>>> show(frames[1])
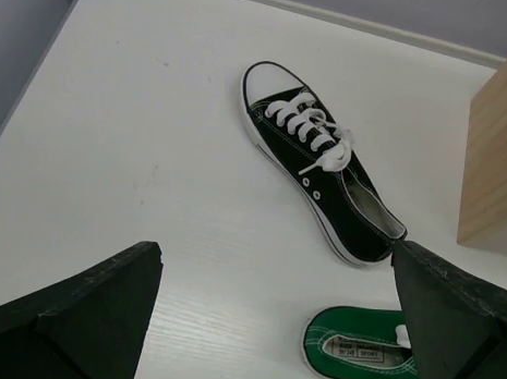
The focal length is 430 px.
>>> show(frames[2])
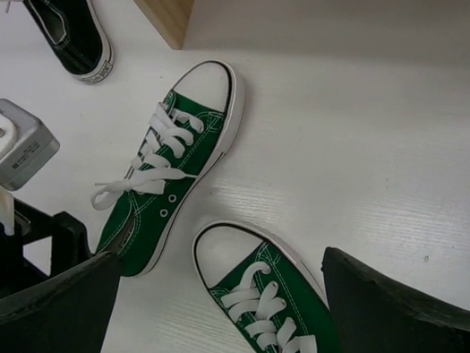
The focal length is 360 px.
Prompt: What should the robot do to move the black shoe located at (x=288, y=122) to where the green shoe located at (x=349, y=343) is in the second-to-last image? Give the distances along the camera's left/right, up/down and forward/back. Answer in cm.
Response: 5.0 centimeters right, 19.2 centimeters down and 7.3 centimeters back

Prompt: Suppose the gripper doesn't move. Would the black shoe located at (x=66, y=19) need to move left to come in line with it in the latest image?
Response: no

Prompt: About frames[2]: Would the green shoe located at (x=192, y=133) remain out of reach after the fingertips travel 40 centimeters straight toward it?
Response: no

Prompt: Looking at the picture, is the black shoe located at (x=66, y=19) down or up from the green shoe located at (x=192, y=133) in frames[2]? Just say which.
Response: up

